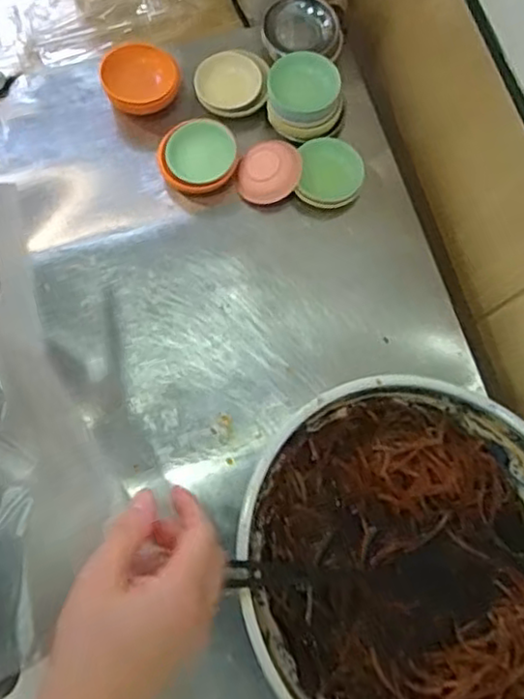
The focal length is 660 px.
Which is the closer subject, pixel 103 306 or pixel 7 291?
pixel 7 291

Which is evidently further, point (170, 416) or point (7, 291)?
point (170, 416)

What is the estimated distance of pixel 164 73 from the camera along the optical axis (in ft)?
2.507

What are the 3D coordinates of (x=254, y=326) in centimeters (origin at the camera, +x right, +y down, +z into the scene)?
(-0.9, -3.1, 76.2)

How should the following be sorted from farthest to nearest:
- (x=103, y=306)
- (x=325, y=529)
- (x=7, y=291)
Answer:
(x=103, y=306) → (x=325, y=529) → (x=7, y=291)

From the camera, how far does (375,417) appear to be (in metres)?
0.685

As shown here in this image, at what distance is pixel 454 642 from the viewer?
0.664 meters

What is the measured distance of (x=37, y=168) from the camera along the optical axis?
0.780 m

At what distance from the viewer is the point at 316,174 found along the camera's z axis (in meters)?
0.767

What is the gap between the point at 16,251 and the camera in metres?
0.462

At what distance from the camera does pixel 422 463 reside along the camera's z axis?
669 mm

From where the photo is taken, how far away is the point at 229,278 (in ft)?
2.515

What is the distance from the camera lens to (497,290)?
0.741 meters

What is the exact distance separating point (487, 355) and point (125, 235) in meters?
0.437

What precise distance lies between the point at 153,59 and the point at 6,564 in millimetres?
597

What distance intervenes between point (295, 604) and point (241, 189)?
422mm

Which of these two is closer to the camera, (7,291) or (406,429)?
(7,291)

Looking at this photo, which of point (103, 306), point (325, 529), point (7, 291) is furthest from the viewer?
point (103, 306)

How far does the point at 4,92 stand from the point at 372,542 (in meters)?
0.672

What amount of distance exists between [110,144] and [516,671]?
0.662 meters

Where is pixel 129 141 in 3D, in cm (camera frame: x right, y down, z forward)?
(-16.8, -26.4, 79.3)

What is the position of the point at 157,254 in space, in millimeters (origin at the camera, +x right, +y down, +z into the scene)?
(-122, -112, 760)

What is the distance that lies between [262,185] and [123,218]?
173 mm
